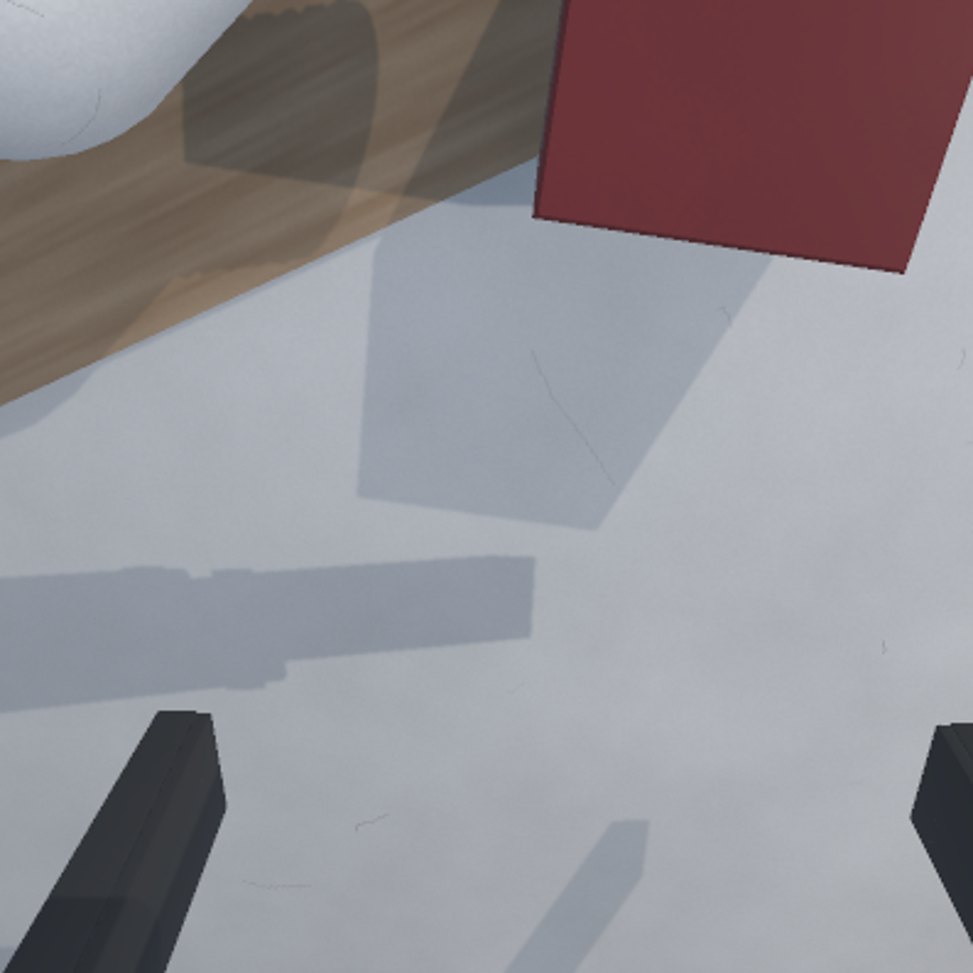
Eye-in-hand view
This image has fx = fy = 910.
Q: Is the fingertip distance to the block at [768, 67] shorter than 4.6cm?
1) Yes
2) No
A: 2
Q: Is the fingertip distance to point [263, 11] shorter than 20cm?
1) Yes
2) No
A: 1
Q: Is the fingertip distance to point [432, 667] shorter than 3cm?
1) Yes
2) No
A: 2
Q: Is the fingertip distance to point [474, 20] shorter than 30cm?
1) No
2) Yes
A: 2
